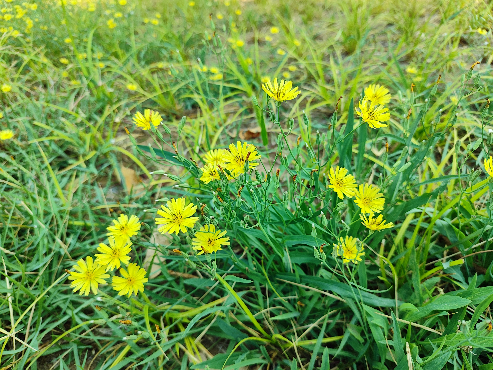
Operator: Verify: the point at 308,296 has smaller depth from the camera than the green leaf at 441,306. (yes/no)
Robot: no
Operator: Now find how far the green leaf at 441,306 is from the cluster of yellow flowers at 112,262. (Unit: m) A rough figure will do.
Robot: approximately 0.17 meters
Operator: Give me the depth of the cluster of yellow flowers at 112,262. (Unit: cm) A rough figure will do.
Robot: approximately 19 centimeters
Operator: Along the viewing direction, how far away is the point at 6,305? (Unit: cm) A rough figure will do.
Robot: approximately 23 centimeters
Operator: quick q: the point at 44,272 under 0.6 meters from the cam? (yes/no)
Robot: yes
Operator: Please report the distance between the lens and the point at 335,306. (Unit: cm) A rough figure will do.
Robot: approximately 22 centimeters
